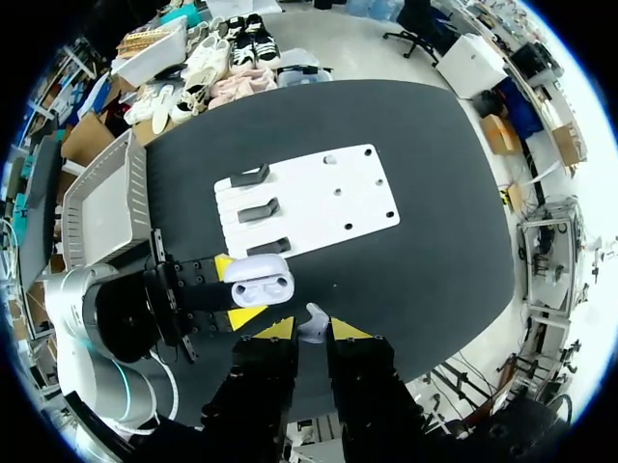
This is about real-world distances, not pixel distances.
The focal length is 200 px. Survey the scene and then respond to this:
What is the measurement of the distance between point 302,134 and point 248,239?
215mm

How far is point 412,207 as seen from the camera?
35.3cm

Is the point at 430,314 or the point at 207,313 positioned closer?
the point at 207,313

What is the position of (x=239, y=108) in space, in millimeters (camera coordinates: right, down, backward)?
(-151, -276, -334)

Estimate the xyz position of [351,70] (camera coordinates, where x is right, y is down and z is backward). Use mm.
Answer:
(305, -1356, -1165)

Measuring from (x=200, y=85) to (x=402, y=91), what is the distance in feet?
2.07

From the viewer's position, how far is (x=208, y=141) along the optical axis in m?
0.33

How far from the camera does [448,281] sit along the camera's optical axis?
35.7 centimetres

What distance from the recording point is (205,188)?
12.74 inches

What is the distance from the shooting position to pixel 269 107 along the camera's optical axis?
33.9cm

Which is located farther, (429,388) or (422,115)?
(429,388)

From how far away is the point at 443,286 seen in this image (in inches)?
14.02

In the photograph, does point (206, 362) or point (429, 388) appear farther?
point (429, 388)

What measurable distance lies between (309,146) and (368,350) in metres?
0.35

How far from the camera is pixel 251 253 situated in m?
0.29

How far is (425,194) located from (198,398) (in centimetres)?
66.6

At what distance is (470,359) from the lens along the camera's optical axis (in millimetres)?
1166
